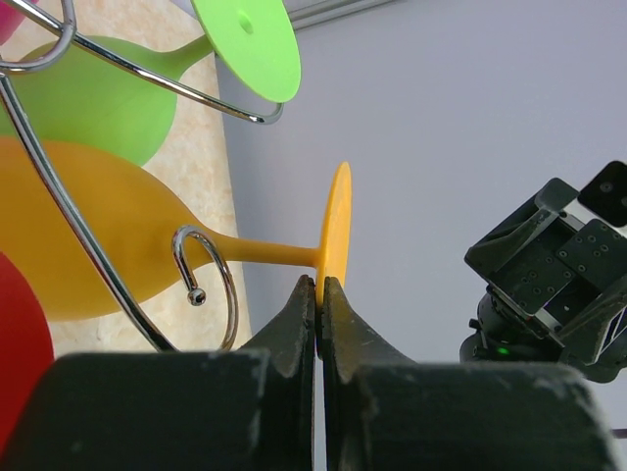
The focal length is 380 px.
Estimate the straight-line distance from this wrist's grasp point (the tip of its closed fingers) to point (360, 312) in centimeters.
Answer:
65.2

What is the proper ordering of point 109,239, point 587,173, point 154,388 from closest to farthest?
point 154,388 → point 109,239 → point 587,173

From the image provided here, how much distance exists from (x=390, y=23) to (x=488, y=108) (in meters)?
0.247

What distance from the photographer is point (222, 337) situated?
718 mm

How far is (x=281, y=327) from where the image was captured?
94 mm

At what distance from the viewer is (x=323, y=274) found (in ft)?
0.441

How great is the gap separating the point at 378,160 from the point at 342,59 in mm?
215

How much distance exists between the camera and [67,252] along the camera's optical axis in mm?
130

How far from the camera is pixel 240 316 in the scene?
2.533 ft

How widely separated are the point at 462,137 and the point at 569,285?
0.492m

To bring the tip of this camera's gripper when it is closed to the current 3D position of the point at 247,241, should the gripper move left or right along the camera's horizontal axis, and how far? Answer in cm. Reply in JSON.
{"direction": "left", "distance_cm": 2.9}

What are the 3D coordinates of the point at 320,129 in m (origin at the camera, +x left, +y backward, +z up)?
(-0.005, -0.781, 0.218)

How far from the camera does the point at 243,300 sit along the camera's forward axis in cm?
79.0

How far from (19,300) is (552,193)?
31.0cm

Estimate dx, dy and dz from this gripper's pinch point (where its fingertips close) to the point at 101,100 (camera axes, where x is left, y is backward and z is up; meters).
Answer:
(0.103, -0.030, 0.083)

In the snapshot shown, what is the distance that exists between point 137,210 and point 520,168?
678 mm

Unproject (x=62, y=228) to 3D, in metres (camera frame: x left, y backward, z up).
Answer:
(0.088, -0.130, 0.003)

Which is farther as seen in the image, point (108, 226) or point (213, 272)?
point (213, 272)

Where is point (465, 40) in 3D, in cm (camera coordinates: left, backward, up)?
(-26.4, -68.0, 35.0)

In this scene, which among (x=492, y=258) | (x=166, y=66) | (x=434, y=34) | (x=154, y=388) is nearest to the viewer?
(x=154, y=388)

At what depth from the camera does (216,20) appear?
5.64 inches

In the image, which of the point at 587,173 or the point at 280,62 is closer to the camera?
the point at 280,62

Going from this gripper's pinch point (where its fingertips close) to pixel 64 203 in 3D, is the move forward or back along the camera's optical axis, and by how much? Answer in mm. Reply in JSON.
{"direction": "back", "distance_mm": 42}

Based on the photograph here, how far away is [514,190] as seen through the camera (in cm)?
66.9

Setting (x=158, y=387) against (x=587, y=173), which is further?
(x=587, y=173)

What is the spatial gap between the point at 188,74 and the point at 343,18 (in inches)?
12.68

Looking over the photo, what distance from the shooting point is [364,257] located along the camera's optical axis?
30.28 inches
